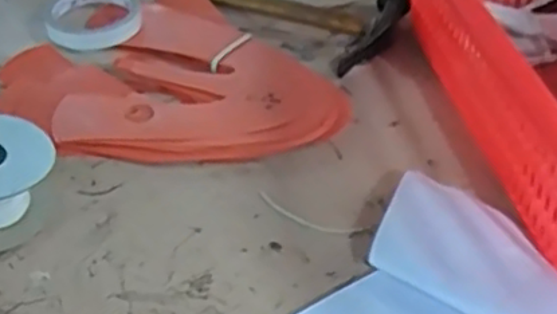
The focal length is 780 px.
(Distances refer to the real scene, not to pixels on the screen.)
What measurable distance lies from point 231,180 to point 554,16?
327 mm

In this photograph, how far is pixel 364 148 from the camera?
2.096 ft

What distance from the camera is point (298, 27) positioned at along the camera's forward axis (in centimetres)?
75.6

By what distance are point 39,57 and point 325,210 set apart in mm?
289

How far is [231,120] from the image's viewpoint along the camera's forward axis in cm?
63.0

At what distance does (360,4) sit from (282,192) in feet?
0.933

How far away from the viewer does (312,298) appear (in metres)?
0.516

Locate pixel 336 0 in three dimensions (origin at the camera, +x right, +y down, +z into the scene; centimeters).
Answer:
(5.6, -15.3, 80.0)

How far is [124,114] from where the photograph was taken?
625mm

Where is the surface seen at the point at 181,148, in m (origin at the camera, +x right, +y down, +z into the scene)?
(-0.076, -0.007, 0.613)

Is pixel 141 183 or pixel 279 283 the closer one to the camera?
pixel 279 283

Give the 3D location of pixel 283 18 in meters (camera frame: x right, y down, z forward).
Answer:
(0.004, -0.130, 0.757)

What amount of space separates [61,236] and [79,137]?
0.098 m

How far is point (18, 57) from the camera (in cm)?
66.7

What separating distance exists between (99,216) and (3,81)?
170 mm

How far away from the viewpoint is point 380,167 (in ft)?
2.042

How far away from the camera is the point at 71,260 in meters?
0.519

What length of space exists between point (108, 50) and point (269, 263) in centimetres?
27.4

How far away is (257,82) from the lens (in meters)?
0.673
